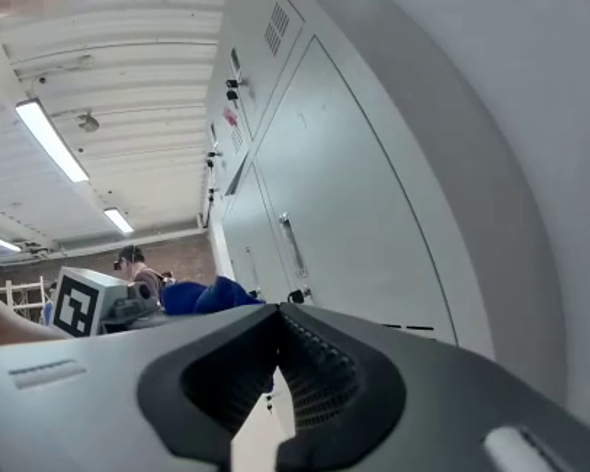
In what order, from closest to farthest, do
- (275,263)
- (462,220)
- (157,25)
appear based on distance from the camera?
(462,220) → (275,263) → (157,25)

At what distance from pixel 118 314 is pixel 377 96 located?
11.96 inches

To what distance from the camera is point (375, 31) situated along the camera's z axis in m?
0.175

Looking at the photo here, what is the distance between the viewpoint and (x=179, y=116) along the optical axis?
1852 millimetres

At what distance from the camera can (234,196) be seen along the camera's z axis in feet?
2.010

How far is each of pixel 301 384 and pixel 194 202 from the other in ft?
14.733

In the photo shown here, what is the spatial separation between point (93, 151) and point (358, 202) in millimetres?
2883

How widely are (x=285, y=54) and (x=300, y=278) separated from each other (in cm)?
33.3

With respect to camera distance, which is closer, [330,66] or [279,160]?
[330,66]

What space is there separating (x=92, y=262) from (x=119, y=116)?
11.959 ft

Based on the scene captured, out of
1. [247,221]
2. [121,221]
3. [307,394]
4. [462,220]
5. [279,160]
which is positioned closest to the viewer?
[307,394]

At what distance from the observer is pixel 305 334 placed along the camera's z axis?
0.088 meters

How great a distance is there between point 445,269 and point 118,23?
198.0 centimetres

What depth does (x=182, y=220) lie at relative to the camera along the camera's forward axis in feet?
15.430

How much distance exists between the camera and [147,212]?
12.199ft

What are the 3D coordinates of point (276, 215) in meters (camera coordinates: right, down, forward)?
(-0.031, -0.035, 0.378)

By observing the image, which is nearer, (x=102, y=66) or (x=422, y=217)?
(x=422, y=217)

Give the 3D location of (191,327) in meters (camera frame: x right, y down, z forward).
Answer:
(-0.040, 0.037, 0.079)

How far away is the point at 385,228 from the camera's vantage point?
183mm

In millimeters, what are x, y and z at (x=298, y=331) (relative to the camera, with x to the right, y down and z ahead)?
(2, 41, 93)

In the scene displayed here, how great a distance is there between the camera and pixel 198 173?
3.051 metres

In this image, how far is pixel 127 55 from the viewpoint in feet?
3.288
